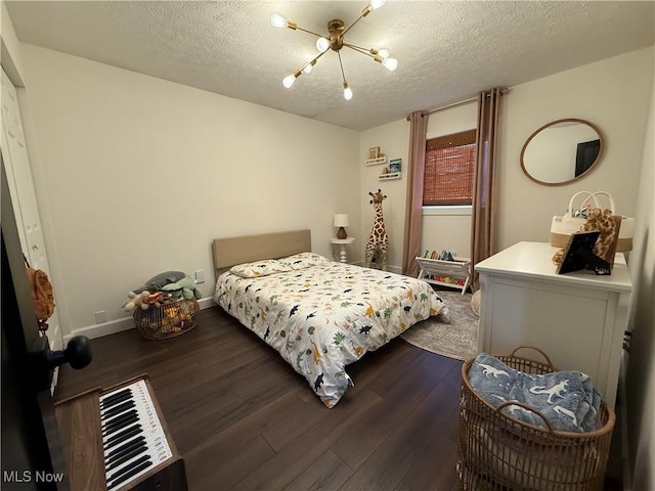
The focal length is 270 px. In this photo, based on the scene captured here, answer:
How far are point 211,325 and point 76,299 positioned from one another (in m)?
1.13

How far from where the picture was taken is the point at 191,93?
2797 millimetres

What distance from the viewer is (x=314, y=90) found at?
292 cm

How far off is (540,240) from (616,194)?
27.8 inches

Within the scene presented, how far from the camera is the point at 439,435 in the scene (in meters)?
1.38

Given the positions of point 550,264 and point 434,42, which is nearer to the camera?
point 550,264

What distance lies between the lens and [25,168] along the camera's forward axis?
191 centimetres

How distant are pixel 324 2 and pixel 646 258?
233 cm

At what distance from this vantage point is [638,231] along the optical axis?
1949mm

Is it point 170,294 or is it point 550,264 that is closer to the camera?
point 550,264

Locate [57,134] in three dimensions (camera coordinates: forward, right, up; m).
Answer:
(2.17, -2.17, 0.89)

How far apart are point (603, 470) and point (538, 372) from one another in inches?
13.4

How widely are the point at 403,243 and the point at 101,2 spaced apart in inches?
148

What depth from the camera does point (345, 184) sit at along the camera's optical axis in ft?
14.5

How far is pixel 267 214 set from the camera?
3502 millimetres

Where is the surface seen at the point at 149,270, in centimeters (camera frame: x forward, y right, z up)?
(268, -177, -25)

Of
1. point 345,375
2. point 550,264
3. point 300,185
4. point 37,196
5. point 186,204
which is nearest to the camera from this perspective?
point 550,264

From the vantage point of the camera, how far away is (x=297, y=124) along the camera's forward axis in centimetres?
368

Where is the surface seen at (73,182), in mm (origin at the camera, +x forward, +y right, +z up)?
(2258, -2130, 527)

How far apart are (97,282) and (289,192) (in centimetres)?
226

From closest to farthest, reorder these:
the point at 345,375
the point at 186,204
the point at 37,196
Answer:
the point at 345,375
the point at 37,196
the point at 186,204

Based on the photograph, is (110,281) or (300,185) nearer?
(110,281)

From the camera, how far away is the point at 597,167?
8.47ft
